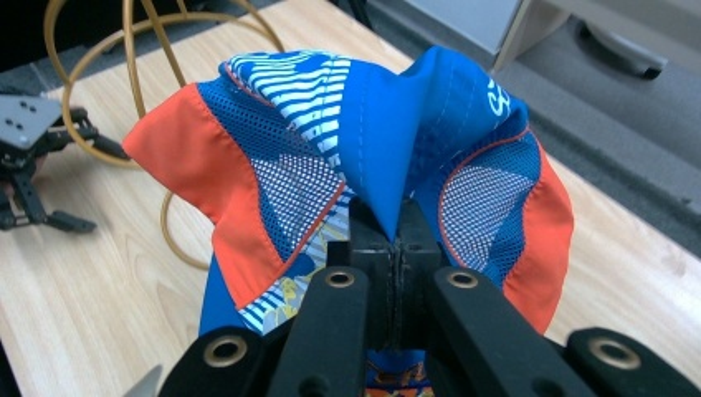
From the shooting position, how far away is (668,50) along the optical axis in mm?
1094

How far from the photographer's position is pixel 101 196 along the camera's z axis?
1.338 ft

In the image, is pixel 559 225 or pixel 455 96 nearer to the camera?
pixel 455 96

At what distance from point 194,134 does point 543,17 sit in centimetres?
178.1

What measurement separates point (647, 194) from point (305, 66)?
5.024 ft

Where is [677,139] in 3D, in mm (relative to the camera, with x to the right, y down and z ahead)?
(1266, -226, 1382)

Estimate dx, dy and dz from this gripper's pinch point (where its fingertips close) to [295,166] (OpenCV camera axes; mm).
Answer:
(-27, -17, 9)

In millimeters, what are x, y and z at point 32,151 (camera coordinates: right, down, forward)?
(-307, -45, 344)

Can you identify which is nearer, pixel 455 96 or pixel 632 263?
pixel 455 96

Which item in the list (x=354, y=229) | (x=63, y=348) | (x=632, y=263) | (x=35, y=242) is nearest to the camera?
(x=354, y=229)

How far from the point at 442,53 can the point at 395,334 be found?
7.9cm

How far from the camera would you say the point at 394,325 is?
0.08 meters

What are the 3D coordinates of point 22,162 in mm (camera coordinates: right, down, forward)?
(-310, -33, 337)

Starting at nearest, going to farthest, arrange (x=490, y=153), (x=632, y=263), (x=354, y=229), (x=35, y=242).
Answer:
(x=354, y=229) → (x=490, y=153) → (x=35, y=242) → (x=632, y=263)

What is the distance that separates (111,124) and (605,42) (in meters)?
1.91

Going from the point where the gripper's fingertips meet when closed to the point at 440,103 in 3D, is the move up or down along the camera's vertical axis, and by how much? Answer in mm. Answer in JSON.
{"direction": "up", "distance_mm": 34}

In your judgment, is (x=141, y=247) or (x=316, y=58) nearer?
(x=316, y=58)

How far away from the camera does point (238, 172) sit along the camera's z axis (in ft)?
0.43

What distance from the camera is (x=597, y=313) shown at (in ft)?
1.20

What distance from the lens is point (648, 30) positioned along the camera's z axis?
1099 mm

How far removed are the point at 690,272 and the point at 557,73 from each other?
142.7 cm

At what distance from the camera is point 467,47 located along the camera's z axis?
1.54 meters

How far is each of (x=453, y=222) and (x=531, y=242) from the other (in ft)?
0.09

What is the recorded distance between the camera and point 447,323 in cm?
6.4

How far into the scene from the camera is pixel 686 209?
1204mm

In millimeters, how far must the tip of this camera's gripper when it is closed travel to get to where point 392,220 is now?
22

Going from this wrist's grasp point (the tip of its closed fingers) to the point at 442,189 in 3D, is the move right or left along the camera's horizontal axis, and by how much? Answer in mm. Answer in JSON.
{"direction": "right", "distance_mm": 23}
